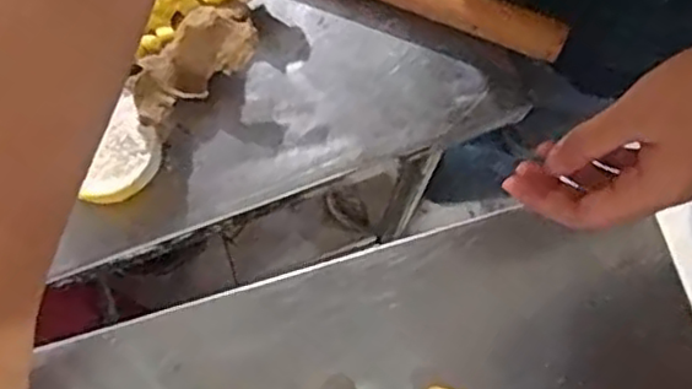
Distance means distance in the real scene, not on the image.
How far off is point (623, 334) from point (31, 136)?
38.1cm

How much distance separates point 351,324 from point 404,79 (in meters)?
0.169

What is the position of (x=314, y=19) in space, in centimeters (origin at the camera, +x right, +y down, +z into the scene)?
(-2.3, -12.4, 54.7)

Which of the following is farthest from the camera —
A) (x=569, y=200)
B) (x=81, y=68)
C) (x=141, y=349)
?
(x=141, y=349)

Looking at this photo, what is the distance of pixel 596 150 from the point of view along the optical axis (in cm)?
39.6

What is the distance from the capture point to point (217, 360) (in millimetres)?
499

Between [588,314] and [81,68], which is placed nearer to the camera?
[81,68]

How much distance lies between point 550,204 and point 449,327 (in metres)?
0.133

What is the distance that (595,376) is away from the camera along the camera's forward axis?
1.675 feet

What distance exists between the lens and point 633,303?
52.0cm

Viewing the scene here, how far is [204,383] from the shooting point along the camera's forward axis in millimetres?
495

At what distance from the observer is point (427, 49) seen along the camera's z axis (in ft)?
1.767

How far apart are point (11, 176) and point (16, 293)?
0.225ft

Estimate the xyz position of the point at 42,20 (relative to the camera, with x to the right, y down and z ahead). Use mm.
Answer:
(-134, -77, 336)

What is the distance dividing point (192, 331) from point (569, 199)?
24.7 cm

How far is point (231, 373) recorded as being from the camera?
49.8cm

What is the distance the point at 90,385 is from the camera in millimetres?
487

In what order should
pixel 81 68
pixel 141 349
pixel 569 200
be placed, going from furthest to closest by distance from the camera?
pixel 141 349 → pixel 569 200 → pixel 81 68

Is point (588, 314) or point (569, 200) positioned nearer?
point (569, 200)

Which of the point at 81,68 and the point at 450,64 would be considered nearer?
the point at 81,68

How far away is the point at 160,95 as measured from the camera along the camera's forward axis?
1.611 ft

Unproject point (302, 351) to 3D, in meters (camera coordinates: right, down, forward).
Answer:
(-0.029, 0.100, 0.501)

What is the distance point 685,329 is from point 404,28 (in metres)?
0.269
